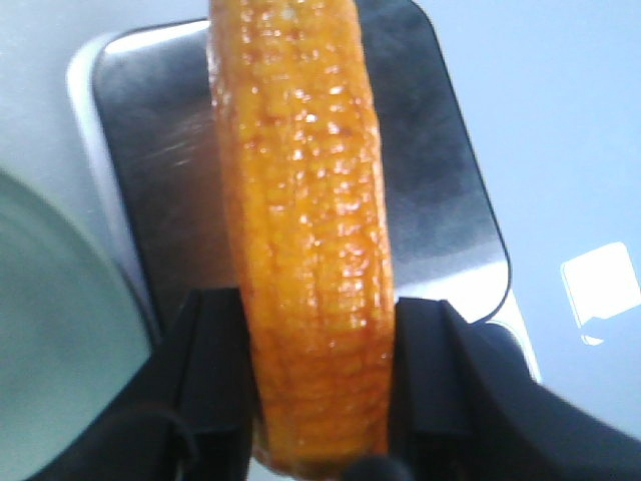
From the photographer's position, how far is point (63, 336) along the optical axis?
16.7cm

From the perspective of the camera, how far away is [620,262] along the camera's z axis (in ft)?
0.900

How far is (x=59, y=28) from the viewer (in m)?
0.194

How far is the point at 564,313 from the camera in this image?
0.842ft

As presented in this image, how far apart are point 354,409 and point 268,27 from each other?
0.250ft

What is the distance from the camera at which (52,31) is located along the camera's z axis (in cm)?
19.3

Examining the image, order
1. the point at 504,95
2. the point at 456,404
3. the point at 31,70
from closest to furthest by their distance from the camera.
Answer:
the point at 456,404, the point at 31,70, the point at 504,95

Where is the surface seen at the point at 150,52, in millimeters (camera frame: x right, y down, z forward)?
(-56, -55, 164)

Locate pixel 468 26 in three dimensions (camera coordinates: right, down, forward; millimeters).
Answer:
(78, -101, 262)

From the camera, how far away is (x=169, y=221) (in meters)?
0.158

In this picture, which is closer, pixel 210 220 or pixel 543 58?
pixel 210 220

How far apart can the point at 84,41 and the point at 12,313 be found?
106 mm

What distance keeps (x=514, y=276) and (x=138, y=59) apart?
0.197 metres

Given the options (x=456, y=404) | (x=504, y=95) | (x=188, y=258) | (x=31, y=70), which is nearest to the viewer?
(x=456, y=404)

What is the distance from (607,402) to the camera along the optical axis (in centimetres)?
25.7

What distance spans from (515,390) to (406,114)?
137 millimetres

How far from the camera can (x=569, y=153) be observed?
27.3cm

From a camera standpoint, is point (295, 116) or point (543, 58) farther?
point (543, 58)

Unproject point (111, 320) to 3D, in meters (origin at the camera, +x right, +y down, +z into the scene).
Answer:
(-0.067, 0.033, 0.159)

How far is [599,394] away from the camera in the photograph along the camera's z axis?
256mm

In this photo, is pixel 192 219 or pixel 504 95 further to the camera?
pixel 504 95

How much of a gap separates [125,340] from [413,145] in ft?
0.410

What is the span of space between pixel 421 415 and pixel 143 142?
12.1 centimetres
